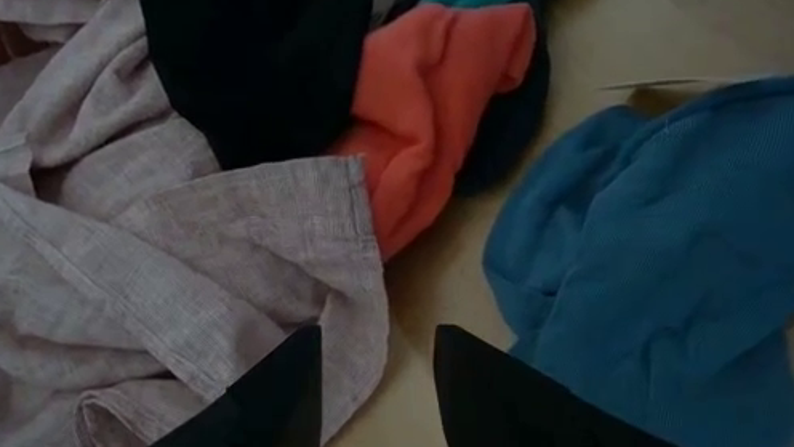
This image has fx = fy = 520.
Want the black garment at (244, 63) closer to the image centre? Push it from which side, left or right?
left
Dragging the pink shirt at (132, 271) to the right in the image: away from the centre or toward the centre?
toward the centre
If the blue sock at (658, 271) must end up exactly halfway across the photo, which way does it travel, left or right?
left
